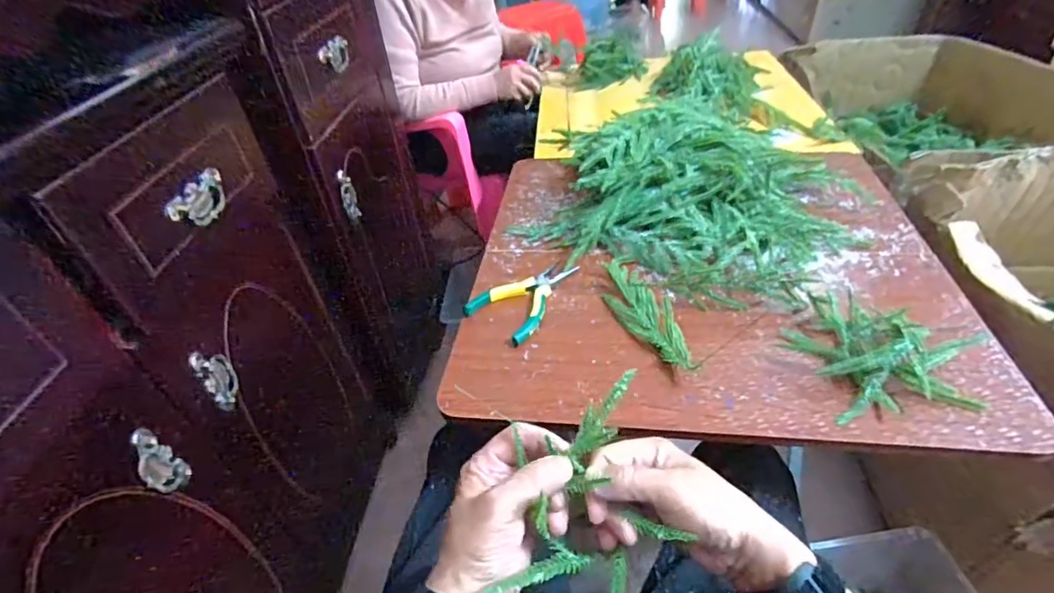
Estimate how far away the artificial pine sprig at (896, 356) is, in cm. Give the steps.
Opposite edges: (781, 338), (983, 338)
Physical size across the line of sight ≈ 20.3 cm
Size in the image = 983 − 781 = 202 px
Focal length ≈ 520 px
Distance = focal length × physical size / size in the image = 520 × 20.3 / 202 = 52.3 cm
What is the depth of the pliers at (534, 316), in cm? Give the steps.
Opposite edges: (574, 266), (520, 345)
Physical size across the line of sight ≈ 12.0 cm
Size in the image = √((574 − 520)² + (345 − 266)²) = 96 px
Distance = focal length × physical size / size in the image = 520 × 12.0 / 96 = 65.0 cm
